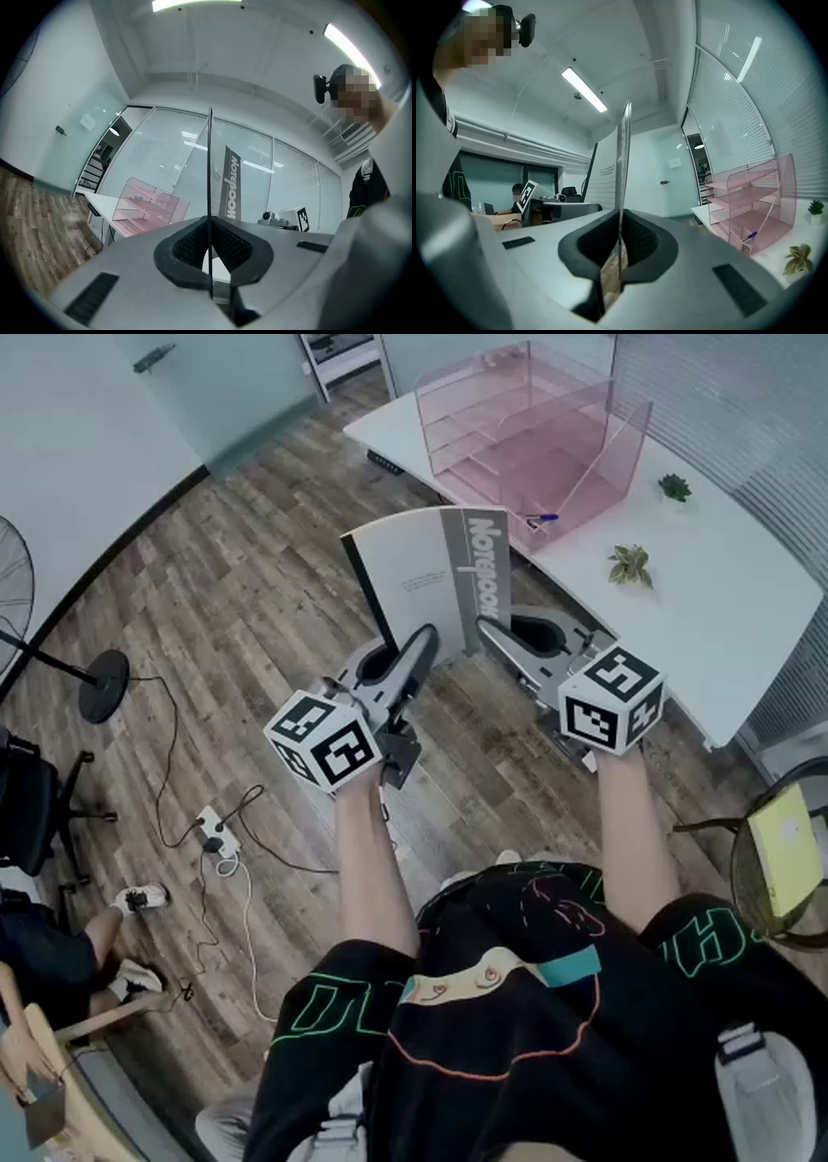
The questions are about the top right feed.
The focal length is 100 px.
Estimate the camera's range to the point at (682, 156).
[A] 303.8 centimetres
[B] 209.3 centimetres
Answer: B
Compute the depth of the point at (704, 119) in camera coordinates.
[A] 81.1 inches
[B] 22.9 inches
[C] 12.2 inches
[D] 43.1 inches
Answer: D
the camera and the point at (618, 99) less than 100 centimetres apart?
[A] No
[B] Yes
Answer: A
